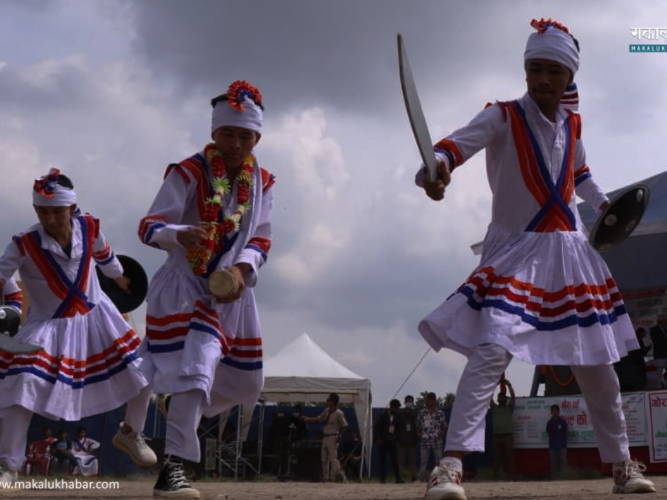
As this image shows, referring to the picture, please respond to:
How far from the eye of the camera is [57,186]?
7.04 meters

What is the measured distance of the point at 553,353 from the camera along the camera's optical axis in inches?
199

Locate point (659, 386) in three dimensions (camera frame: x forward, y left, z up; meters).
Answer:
(16.09, -5.15, -2.16)

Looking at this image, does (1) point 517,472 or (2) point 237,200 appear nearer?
(2) point 237,200

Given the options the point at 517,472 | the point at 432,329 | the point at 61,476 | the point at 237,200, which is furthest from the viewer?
the point at 517,472

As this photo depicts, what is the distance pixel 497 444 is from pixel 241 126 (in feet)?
40.2

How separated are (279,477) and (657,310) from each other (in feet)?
26.3

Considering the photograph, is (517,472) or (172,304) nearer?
(172,304)

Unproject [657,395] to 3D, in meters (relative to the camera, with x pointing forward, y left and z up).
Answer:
(14.74, -4.68, -2.10)

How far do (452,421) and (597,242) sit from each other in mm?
1341

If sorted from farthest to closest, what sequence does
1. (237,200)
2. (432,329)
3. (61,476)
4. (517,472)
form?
(517,472)
(61,476)
(237,200)
(432,329)

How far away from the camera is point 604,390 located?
5.39 meters

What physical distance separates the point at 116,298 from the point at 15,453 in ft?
5.14

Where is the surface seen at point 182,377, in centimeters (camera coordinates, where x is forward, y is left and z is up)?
(559, 82, -70)

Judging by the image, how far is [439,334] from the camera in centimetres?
507

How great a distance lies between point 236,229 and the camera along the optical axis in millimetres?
5989

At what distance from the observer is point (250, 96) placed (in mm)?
6083

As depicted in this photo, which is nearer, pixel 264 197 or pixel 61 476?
pixel 264 197

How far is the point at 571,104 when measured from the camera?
5644 millimetres

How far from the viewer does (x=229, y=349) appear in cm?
601

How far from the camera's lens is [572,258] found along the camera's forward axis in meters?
5.28

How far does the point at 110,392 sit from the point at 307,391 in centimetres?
1410

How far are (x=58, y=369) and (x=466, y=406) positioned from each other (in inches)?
124
